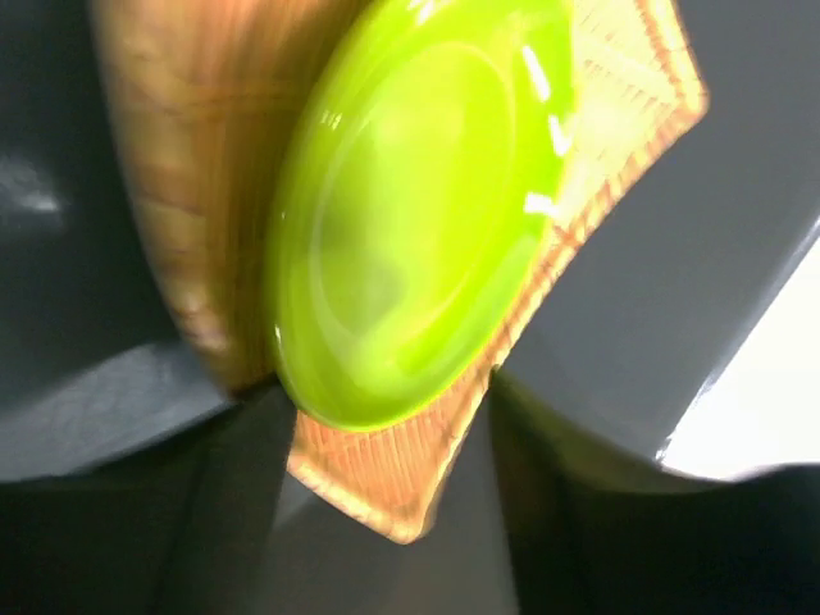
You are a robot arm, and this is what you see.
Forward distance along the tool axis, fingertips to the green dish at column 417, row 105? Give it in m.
0.036
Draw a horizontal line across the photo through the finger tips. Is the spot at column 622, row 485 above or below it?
below
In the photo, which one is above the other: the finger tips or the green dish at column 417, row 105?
the green dish at column 417, row 105
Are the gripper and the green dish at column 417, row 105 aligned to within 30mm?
nope
